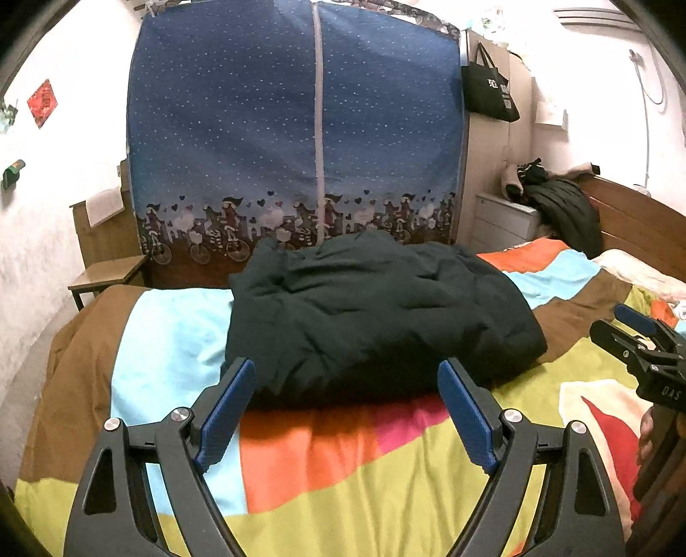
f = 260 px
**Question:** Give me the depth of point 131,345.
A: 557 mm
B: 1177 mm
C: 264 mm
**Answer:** C: 264 mm

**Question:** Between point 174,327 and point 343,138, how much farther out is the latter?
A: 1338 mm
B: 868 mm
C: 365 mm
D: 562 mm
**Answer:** D: 562 mm

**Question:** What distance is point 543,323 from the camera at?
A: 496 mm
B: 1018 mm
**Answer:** A: 496 mm

